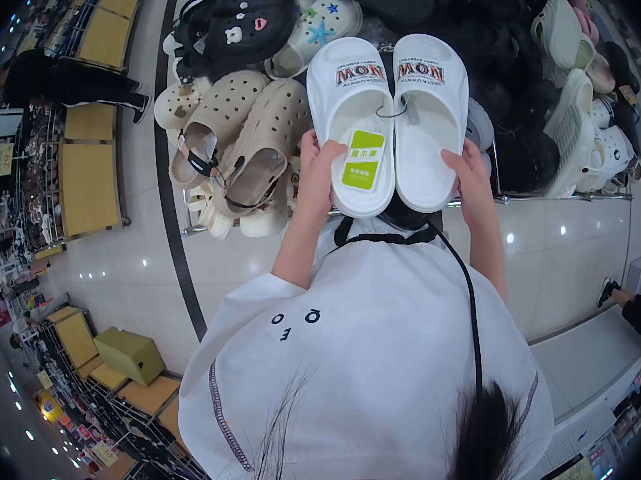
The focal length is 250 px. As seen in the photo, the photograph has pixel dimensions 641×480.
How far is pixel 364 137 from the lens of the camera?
29.3cm

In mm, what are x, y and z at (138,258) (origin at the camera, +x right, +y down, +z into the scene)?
(-1597, 162, 1730)

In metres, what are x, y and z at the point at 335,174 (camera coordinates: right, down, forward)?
(0.019, -0.083, 0.303)

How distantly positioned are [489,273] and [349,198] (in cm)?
21.1

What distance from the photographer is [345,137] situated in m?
0.30

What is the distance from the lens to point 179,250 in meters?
1.61

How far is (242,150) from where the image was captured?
396mm

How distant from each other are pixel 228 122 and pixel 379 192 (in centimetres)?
30.1

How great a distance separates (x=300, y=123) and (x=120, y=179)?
2.06 meters

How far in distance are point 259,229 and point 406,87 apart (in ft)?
1.19

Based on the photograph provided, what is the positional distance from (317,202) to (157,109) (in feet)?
1.56

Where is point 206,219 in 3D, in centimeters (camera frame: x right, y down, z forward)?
(-25.0, -4.5, 49.9)

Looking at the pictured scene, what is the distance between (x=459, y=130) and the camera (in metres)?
0.24

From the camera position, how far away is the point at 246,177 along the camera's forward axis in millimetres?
439

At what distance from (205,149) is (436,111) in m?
0.42

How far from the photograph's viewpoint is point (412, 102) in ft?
0.92

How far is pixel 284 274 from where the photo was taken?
334mm

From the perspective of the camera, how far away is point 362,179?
0.29 m
